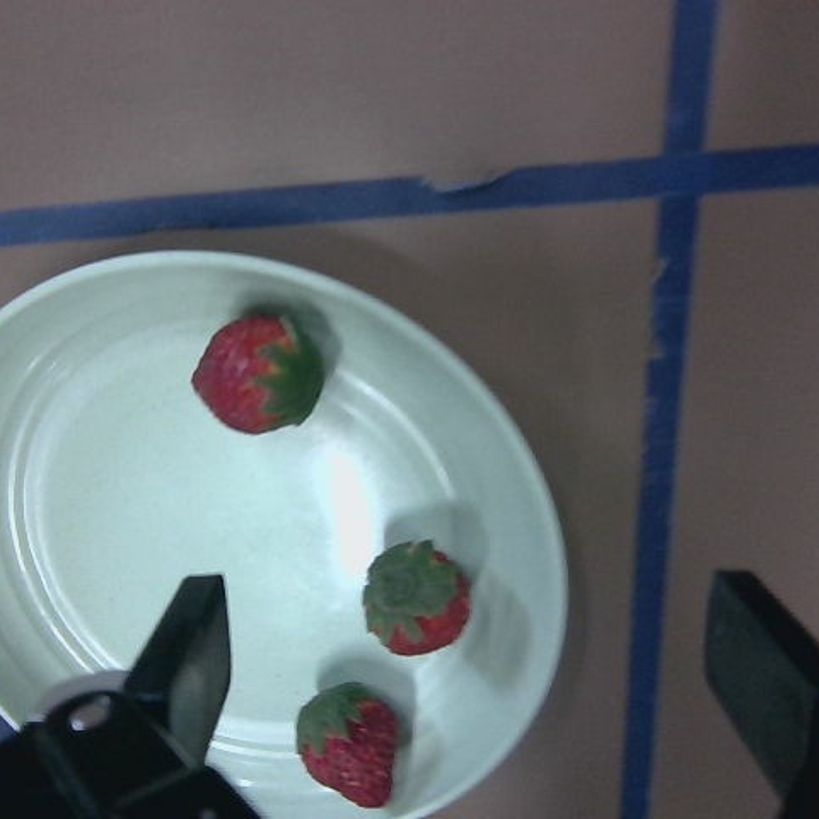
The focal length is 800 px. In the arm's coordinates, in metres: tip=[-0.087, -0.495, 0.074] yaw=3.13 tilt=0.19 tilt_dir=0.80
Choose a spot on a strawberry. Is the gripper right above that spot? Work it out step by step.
Strawberry: at (418, 589)
Going straight down, the gripper lands at: (485, 470)
Error right in the image ≈ -0.018 m
Error up in the image ≈ -0.033 m
Image right, in the arm's axes = (cos(yaw), sin(yaw)) = (cos(3.13), sin(3.13)) = (-1.000, 0.012)
Image up, in the arm's axes = (-sin(yaw), cos(yaw)) = (-0.012, -1.000)
Move = error right × image right + error up × image up = -0.018 × (-1.000, 0.012) + (-0.033) × (-0.012, -1.000) = (0.018, 0.033) m
Target = tip + move = (-0.087, -0.495) + (0.018, 0.033) = (-0.069, -0.462) m
Length of the move = √(0.018² + 0.033²) = 0.038 m
Lined up (within 0.02 m)? 0.038 ≥ 0.02, so no
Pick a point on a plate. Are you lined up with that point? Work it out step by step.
Plate: at (81, 485)
Going straight down, the gripper lands at: (485, 470)
Error right in the image ≈ -0.127 m
Error up in the image ≈ -0.015 m
Image right, in the arm's axes = (cos(yaw), sin(yaw)) = (cos(3.13), sin(3.13)) = (-1.000, 0.012)
Image up, in the arm's axes = (-sin(yaw), cos(yaw)) = (-0.012, -1.000)
Move = error right × image right + error up × image up = -0.127 × (-1.000, 0.012) + (-0.015) × (-0.012, -1.000) = (0.127, 0.013) m
Target = tip + move = (-0.087, -0.495) + (0.127, 0.013) = (0.040, -0.482) m
Length of the move = √(0.127² + 0.013²) = 0.128 m
Lined up (within 0.02 m)? 0.128 ≥ 0.02, so no
